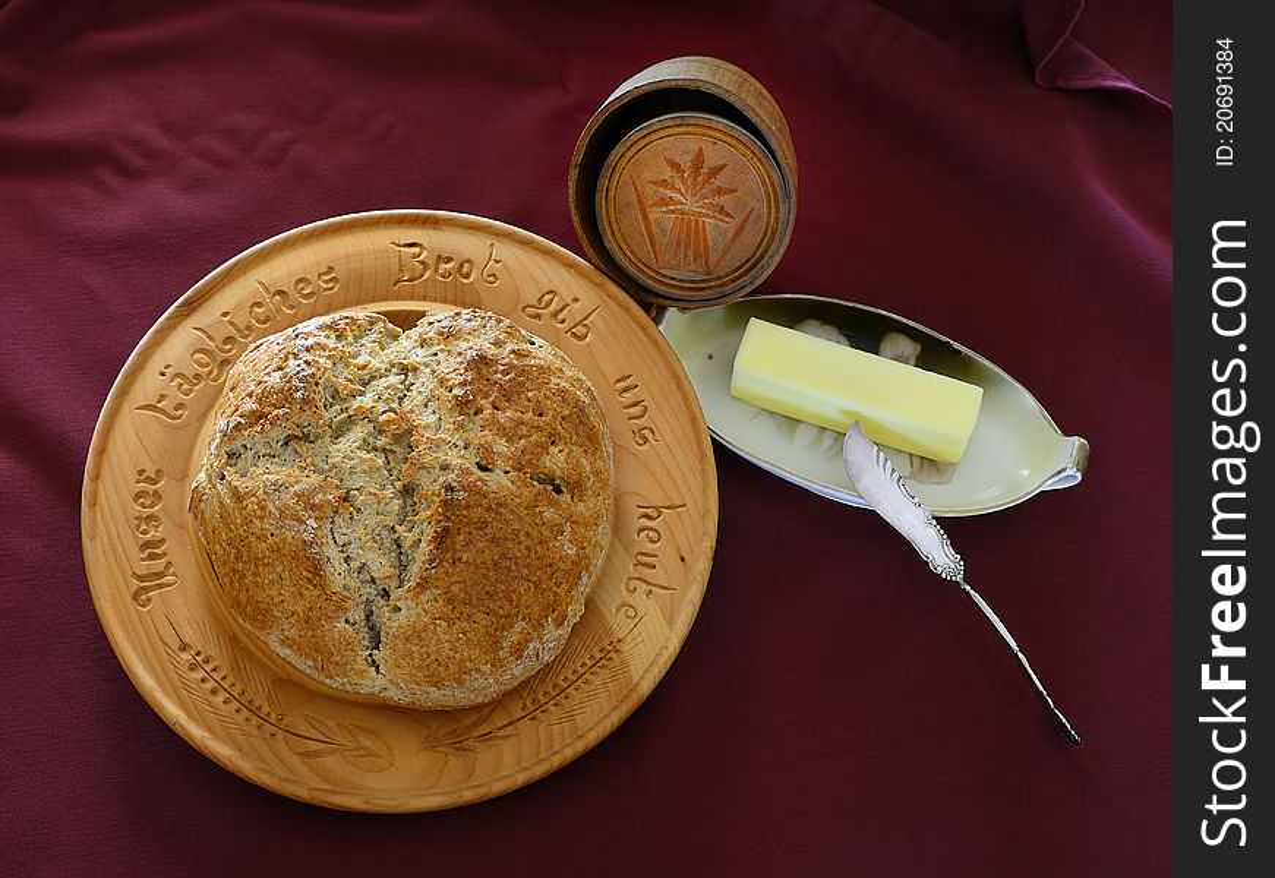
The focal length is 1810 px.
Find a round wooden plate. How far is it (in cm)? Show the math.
Position in the image: (284, 698)
Endpoints: (95, 597), (706, 430)
Size in the image = sqrt((706 - 95)^2 + (597 - 430)^2) = 633 px
Physical size: about 29.6 cm
Depth = focal length * physical size / size in the image = 1810 * 29.6 / 633 = 84.6 cm
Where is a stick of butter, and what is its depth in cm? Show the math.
Position in the image: (854, 391)
Endpoints: (737, 356), (971, 426)
Size in the image = sqrt((971 - 737)^2 + (426 - 356)^2) = 244 px
Physical size: about 12.2 cm
Depth = focal length * physical size / size in the image = 1810 * 12.2 / 244 = 90.5 cm
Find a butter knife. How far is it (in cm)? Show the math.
Position in the image: (927, 542)
Endpoints: (848, 430), (1079, 741)
Size in the image = sqrt((1079 - 848)^2 + (741 - 430)^2) = 387 px
Physical size: about 18.8 cm
Depth = focal length * physical size / size in the image = 1810 * 18.8 / 387 = 87.9 cm
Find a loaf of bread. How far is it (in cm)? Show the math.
Position in the image: (407, 504)
Endpoints: (205, 460), (606, 545)
Size in the image = sqrt((606 - 205)^2 + (545 - 460)^2) = 410 px
Physical size: about 18.1 cm
Depth = focal length * physical size / size in the image = 1810 * 18.1 / 410 = 79.9 cm
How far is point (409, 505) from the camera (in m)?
0.802
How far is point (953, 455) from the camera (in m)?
0.902
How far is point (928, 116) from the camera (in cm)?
100.4
